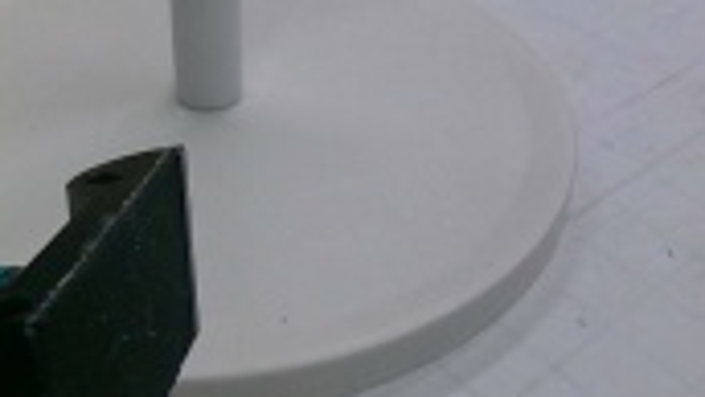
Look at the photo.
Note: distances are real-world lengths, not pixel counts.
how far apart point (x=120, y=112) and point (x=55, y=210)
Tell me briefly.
Straight line: 0.043 metres.

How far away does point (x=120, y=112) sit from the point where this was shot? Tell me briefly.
Looks like 0.249 metres.

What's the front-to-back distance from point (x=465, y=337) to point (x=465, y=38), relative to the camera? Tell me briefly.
Roughly 0.091 metres.

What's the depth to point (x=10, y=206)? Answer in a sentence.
I'd estimate 0.216 metres.

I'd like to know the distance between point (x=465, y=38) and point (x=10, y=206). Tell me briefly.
About 0.152 metres apart.

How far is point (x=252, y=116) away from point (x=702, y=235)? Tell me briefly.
Straight line: 0.128 metres.

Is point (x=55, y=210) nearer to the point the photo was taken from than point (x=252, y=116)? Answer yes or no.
Yes

